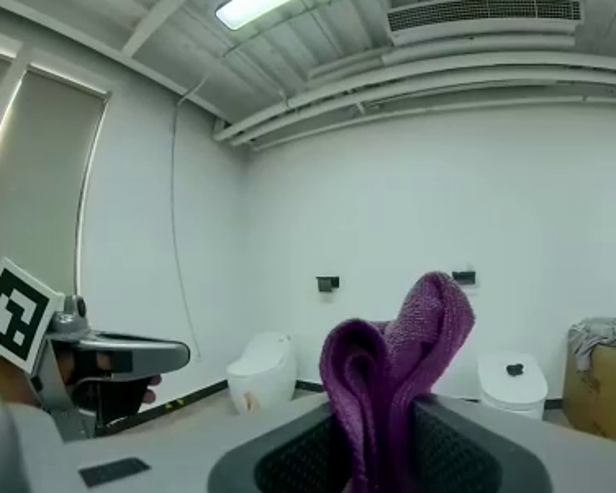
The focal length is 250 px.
What's the depth to the cloth at (390, 370) (cm)? Just the number. 9
Is pixel (520, 402) nearer than 200 centimeters to the camera or not? Return a boolean. True
How far away does pixel (244, 293) sit from the point where this was shot (cm)? Just the number. 263
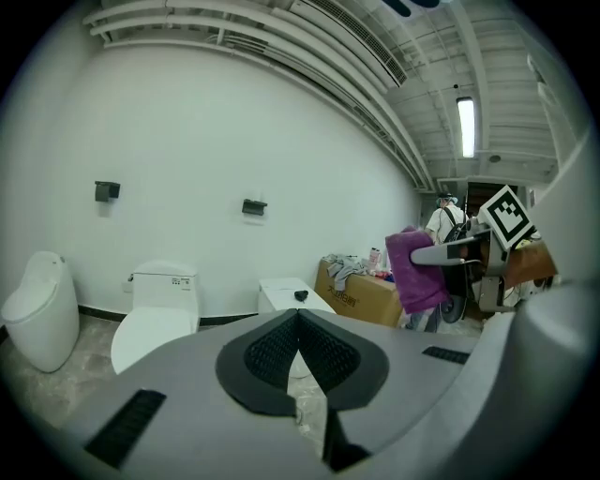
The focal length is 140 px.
What's the depth to pixel (260, 229) (cm)? Just the number. 113
Is the cloth at (417, 271) nearer than 28 centimeters to the camera or not? Return a boolean. True
How far away does pixel (406, 281) sit from the point where this was shot (cm)? Just the number. 19
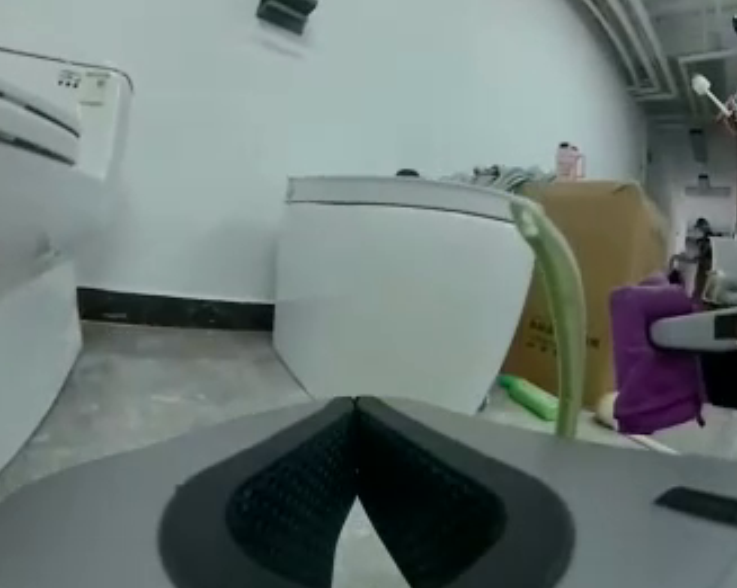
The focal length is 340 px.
What's the depth to the cloth at (652, 361) (cm)? Just the number. 25
Is pixel (228, 174) nearer than 140 centimeters to the camera or not? Return a boolean. True
How far away does pixel (458, 19) sit from the point where this was shot (cm)? Just the number. 124
